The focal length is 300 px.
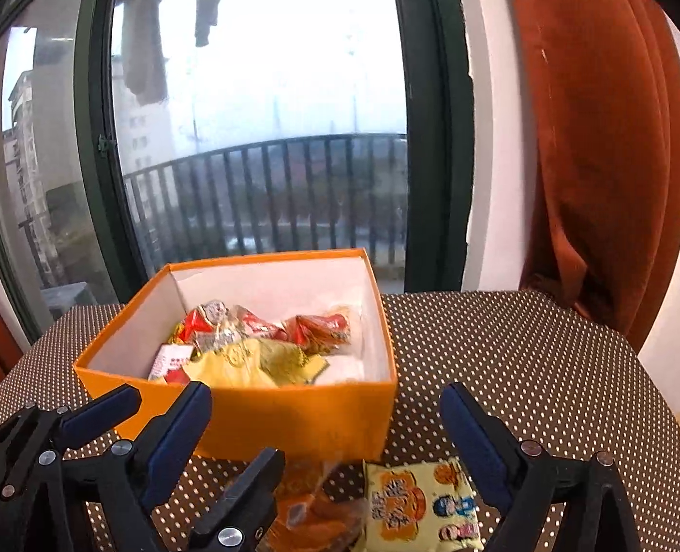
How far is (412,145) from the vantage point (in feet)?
1.879

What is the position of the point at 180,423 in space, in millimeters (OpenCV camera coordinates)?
(-51, 46, 76)

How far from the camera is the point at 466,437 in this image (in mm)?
82

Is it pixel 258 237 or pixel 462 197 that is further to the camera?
pixel 258 237

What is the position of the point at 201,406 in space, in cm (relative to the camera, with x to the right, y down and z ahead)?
(-5.1, 4.7, 9.3)

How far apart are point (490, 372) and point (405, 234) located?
41.4cm

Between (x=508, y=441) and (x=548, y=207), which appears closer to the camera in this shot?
(x=508, y=441)

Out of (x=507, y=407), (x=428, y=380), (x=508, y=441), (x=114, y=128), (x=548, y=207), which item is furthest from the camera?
(x=114, y=128)

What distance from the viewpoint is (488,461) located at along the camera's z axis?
66 mm

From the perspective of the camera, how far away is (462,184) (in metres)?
0.544

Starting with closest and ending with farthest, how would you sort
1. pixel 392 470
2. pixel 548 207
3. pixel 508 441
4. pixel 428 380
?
pixel 508 441 < pixel 392 470 < pixel 428 380 < pixel 548 207

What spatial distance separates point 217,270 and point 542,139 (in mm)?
535

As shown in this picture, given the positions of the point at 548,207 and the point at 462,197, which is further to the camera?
the point at 462,197

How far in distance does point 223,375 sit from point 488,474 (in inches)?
8.44

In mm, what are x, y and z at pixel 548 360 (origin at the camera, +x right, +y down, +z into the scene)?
(300, 112, 338)

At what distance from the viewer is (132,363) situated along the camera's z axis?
0.276 meters

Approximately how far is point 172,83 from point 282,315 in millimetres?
594

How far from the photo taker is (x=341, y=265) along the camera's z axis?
0.404m

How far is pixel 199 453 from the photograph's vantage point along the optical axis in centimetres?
23.6

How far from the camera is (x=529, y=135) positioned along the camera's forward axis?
0.420m

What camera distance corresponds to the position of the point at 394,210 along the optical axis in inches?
25.90

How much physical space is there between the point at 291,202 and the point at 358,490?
576mm

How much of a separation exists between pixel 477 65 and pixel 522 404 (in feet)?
1.834
